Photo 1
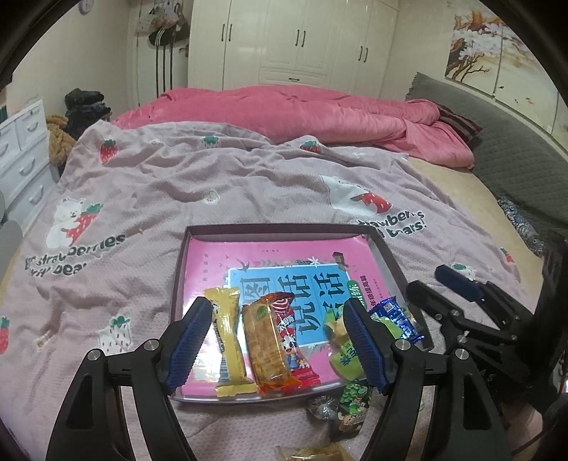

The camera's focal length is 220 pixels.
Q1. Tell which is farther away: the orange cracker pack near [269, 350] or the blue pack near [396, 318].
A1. the blue pack

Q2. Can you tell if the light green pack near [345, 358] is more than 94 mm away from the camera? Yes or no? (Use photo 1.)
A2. yes

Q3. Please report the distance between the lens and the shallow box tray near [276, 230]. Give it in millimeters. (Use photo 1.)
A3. 329 mm

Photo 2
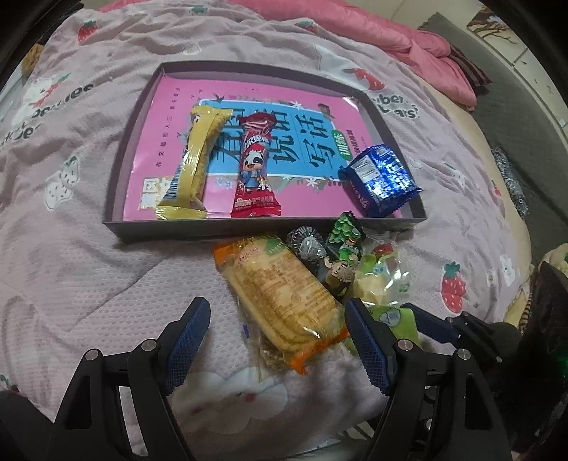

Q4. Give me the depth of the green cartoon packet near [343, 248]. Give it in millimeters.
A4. 162 mm

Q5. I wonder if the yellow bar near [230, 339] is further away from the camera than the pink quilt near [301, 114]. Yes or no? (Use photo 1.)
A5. no

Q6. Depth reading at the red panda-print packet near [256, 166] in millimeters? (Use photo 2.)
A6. 163 mm

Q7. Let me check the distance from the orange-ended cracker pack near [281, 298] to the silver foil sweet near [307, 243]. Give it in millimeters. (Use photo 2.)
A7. 44 mm

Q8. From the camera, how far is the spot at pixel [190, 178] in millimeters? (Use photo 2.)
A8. 143 mm

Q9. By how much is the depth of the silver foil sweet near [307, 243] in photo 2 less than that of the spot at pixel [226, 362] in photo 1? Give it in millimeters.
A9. 30 mm

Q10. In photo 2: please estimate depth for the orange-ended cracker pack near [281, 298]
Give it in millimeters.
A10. 124 mm

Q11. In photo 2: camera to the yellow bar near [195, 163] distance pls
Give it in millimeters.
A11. 145 mm

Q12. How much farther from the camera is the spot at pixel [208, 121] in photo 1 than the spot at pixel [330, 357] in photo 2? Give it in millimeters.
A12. 342 mm

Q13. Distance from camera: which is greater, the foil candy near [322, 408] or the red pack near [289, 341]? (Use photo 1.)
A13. the red pack

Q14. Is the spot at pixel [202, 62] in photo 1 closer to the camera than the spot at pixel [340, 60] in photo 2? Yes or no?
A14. no

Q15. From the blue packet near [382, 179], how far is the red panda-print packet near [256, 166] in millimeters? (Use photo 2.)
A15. 122 mm

